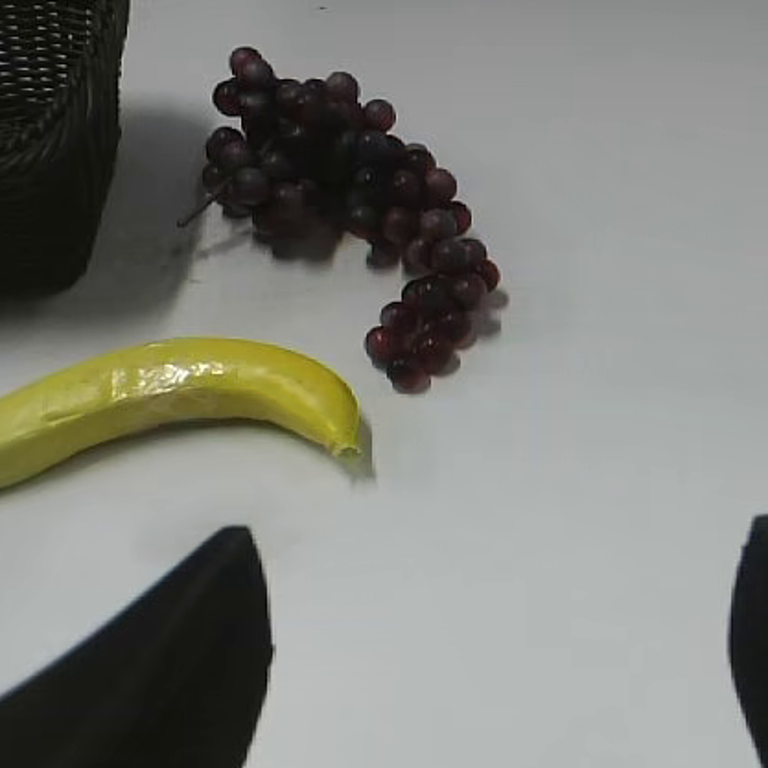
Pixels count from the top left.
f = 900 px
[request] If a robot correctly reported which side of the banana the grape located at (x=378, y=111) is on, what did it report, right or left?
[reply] Right
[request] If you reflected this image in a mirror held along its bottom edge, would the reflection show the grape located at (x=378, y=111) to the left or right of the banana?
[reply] Right
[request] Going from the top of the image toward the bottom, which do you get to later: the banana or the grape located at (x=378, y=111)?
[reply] The banana
